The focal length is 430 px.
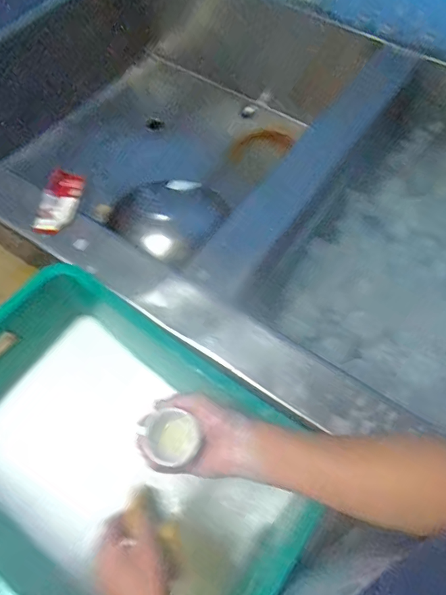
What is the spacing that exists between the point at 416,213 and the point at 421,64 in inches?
15.41

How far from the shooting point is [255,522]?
67.9 centimetres

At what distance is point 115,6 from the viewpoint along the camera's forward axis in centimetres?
121.3

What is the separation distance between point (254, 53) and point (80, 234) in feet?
2.967

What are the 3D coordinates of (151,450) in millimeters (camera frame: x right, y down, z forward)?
(-83, 178, 506)

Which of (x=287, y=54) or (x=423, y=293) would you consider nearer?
(x=423, y=293)

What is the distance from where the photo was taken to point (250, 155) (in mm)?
1394

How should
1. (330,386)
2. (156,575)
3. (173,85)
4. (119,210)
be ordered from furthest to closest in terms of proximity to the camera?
(173,85) → (119,210) → (330,386) → (156,575)

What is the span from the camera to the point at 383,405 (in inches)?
24.56

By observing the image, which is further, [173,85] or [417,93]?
[173,85]

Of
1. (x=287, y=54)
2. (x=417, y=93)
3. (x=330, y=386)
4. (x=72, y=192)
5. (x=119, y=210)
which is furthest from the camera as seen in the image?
(x=287, y=54)

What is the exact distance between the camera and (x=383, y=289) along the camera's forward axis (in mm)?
857

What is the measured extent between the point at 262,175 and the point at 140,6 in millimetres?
599

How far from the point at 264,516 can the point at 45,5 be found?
1291 mm

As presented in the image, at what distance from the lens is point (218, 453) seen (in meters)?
0.495

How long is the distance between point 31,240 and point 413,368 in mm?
717

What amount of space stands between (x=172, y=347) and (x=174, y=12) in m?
1.105

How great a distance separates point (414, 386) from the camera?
0.760 meters

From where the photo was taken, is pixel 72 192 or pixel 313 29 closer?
pixel 72 192

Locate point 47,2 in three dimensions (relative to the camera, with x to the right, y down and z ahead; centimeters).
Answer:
(-45.4, -76.1, 112.0)

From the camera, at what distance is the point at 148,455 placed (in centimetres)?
50.6

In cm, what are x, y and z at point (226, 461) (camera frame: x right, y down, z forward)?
(0.4, 18.7, 49.3)

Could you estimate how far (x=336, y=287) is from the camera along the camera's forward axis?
92.8 cm
